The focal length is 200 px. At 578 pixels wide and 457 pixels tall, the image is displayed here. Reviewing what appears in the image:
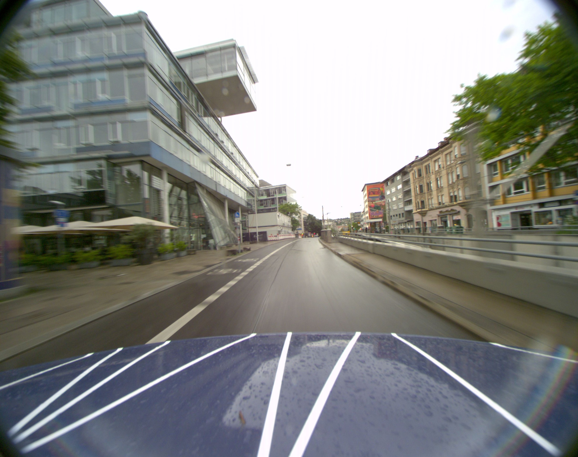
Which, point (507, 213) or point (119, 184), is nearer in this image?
point (119, 184)

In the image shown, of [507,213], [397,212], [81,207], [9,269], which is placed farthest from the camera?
[397,212]

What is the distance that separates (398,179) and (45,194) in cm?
6704

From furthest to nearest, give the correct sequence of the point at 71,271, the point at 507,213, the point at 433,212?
the point at 433,212 → the point at 507,213 → the point at 71,271

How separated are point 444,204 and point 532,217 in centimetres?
1269

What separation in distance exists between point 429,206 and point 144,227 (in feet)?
170

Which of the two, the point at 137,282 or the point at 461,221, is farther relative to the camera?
the point at 461,221

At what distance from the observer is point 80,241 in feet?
64.7

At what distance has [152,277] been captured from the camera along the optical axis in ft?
27.3

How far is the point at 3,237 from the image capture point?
5.50 meters

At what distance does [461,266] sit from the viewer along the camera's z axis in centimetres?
455

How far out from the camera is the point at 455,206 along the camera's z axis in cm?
3742

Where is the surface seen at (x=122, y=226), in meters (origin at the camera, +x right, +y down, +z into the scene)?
(-9.93, -0.27, 12.00)

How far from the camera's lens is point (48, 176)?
1586cm

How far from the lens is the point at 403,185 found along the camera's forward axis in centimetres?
5564

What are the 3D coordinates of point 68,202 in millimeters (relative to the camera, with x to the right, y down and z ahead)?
(-17305, -2184, 15817)

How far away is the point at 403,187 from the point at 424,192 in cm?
1059

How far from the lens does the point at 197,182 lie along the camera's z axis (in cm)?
2323

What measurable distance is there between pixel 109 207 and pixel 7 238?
12429mm

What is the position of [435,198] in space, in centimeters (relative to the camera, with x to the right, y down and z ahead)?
(3061, -687, 4274)

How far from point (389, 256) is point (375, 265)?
2.94 feet

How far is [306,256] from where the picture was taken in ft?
40.3
